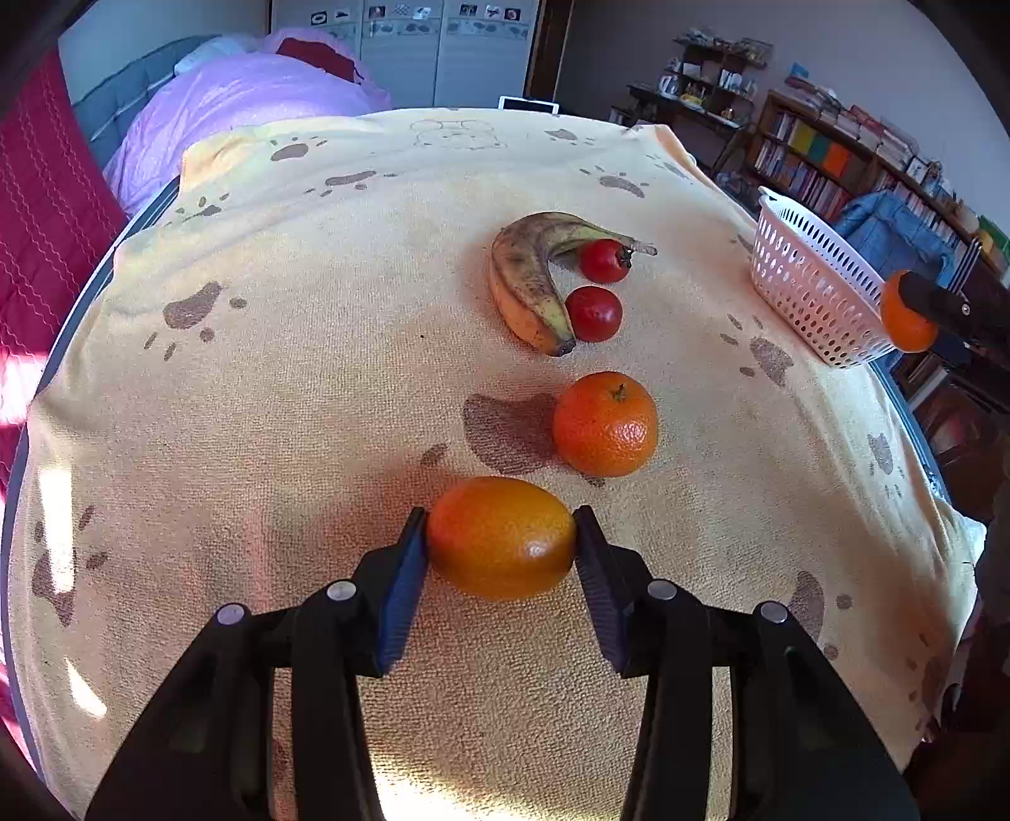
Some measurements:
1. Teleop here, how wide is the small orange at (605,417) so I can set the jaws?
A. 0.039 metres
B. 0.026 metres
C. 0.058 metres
A
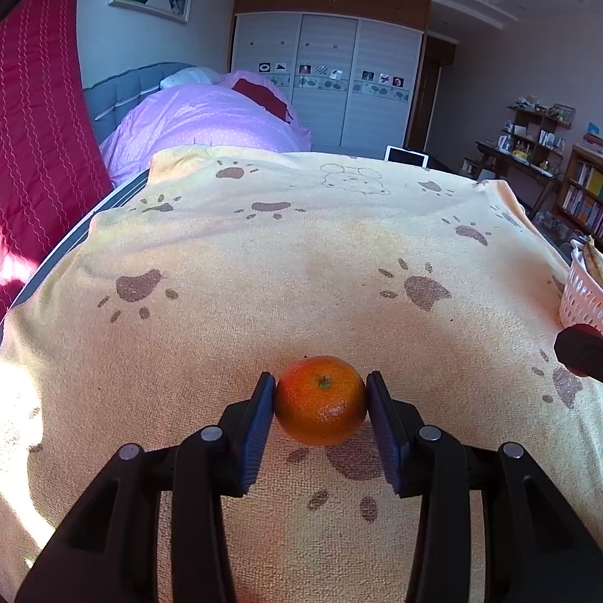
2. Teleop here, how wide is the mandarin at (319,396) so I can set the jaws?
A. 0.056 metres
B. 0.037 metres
B
